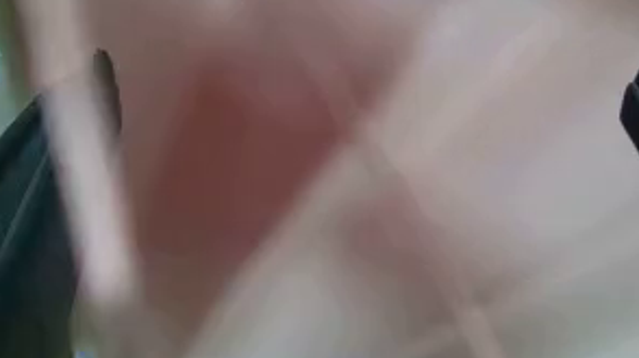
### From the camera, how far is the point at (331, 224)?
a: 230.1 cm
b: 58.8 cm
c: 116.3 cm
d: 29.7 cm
b: 58.8 cm

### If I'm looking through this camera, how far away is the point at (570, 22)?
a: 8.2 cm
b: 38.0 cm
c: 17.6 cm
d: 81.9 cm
b: 38.0 cm

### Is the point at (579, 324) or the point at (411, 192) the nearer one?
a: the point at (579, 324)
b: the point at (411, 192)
b: the point at (411, 192)

